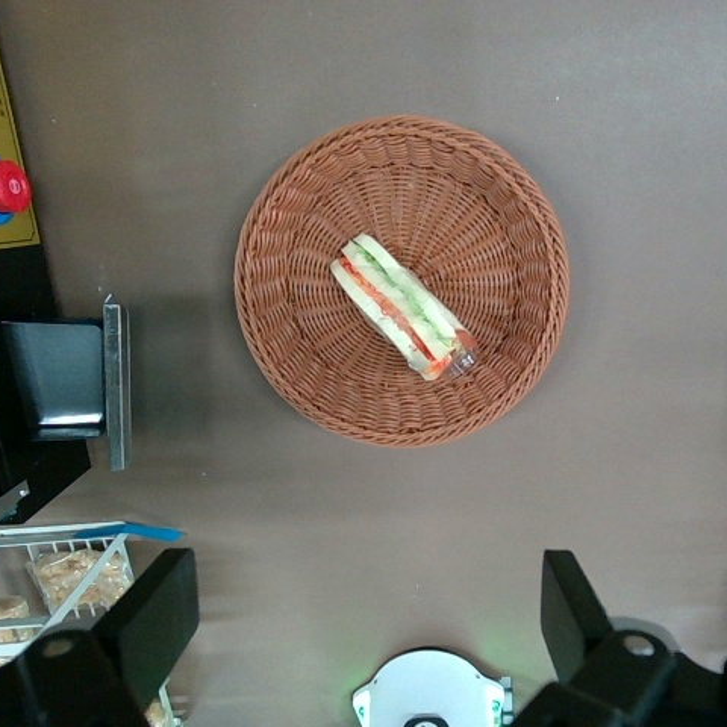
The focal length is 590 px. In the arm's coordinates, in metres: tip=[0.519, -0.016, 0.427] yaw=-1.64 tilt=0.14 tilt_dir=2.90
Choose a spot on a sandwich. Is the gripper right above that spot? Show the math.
Sandwich: at (402, 308)
Going straight down, the gripper lands at: (409, 316)
Offset right in the image ≈ -0.006 m
Offset up in the image ≈ 0.005 m
Image right, in the arm's axes = (cos(yaw), sin(yaw)) = (cos(-1.64), sin(-1.64)) = (-0.069, -0.998)
Image up, in the arm's axes = (-sin(yaw), cos(yaw)) = (0.998, -0.069)
Move = offset right × image right + offset up × image up = -0.006 × (-0.069, -0.998) + 0.005 × (0.998, -0.069) = (0.005, 0.006) m
New position = tip + move = (0.519, -0.016) + (0.005, 0.006) = (0.524, -0.010) m
Distance to move = √(0.005² + 0.006²) = 0.008 m
Lined up (within 0.02 m)? 0.008 < 0.02, so yes
